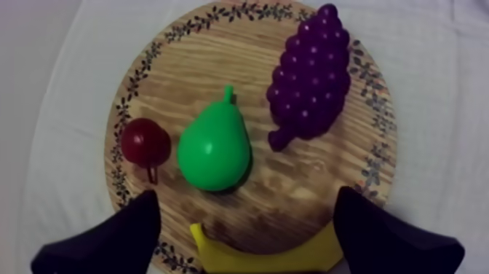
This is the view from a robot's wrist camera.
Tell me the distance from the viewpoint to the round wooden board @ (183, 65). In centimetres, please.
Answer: Depth: 32.7 cm.
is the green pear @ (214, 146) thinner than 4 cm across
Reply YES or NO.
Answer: NO
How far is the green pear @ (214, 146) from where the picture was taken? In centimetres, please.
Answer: Approximately 23.5 cm.
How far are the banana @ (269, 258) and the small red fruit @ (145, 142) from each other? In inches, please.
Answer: About 6.5 in.
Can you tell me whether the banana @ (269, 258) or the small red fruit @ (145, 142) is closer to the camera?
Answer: Closer: the banana
